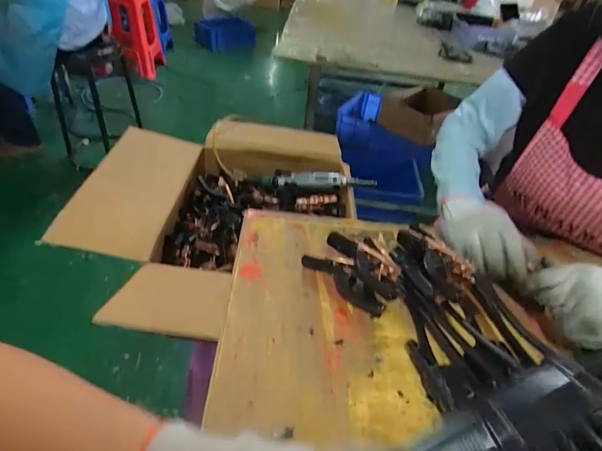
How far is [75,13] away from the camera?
61.62 inches

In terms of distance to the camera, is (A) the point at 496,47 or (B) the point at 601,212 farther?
(A) the point at 496,47

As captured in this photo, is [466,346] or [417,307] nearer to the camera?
[466,346]

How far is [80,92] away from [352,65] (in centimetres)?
184.8

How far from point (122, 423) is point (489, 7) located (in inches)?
98.35

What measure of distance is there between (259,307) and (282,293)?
0.036 metres

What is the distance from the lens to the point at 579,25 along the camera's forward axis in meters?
0.539

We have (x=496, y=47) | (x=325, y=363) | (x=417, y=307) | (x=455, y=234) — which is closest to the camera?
(x=325, y=363)

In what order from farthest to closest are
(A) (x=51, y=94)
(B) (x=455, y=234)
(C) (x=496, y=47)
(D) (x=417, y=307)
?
(A) (x=51, y=94)
(C) (x=496, y=47)
(B) (x=455, y=234)
(D) (x=417, y=307)

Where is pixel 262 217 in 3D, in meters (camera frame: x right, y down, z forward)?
(-0.058, -0.012, 0.581)

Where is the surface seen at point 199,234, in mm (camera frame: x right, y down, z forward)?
(-214, 19, 817)

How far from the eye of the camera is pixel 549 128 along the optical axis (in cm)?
58.5

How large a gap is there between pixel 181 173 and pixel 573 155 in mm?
796

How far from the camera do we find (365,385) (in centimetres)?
39.8

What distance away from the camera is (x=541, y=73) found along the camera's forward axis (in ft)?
1.944

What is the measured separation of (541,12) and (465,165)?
4.597ft

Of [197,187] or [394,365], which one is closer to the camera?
[394,365]

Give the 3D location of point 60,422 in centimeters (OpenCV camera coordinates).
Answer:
(-14.9, 12.2, 24.1)

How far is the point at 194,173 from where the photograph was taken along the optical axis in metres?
0.946

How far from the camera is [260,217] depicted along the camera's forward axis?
0.585 m

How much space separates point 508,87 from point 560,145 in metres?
0.123

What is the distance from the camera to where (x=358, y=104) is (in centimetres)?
260.0

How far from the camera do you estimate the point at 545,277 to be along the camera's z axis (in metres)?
0.450
